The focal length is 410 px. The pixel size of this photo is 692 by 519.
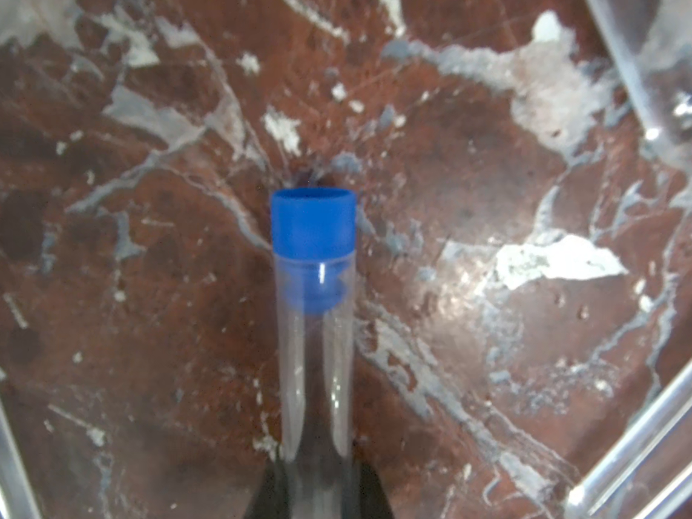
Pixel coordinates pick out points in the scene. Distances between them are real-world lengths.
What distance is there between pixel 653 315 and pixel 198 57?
0.106 m

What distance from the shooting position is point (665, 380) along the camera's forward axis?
9.8 cm

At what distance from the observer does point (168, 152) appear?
0.252 feet

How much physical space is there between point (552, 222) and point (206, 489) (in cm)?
9.7

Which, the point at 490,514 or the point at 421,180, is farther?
the point at 490,514

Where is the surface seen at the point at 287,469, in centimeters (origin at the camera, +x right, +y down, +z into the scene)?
(-1.4, 4.5, 9.3)

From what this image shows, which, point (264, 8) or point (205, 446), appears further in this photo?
point (205, 446)

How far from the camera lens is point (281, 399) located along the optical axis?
92 mm

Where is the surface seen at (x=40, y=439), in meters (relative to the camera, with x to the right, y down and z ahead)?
(-0.071, 0.039, 0.090)

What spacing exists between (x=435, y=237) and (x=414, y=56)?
3.3 centimetres

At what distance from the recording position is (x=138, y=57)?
7.2 centimetres

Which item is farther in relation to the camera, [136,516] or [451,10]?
[136,516]

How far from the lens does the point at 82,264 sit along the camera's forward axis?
8.1 cm

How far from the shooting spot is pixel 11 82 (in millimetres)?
71

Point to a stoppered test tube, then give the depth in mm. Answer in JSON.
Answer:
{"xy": [316, 370], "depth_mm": 89}

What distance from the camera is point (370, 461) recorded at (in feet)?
0.321

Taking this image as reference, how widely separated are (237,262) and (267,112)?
29 millimetres

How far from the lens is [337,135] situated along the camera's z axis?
7.9 cm
